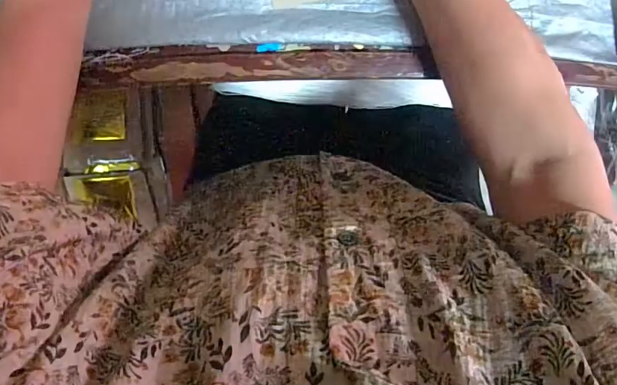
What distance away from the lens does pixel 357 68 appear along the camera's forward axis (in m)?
0.337

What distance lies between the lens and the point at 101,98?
87.3cm

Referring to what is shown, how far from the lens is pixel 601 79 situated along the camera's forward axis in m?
0.336

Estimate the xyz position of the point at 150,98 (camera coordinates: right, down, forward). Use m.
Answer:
(-0.308, -0.185, 0.854)

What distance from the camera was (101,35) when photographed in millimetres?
338

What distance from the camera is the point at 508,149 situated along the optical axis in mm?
279

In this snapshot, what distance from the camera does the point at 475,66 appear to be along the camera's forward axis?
0.923 feet

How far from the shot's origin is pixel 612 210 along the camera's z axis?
10.15 inches

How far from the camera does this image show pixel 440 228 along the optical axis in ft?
0.925

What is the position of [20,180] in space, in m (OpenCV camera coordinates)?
(-0.182, -0.006, 0.252)

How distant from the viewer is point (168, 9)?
33.2 cm
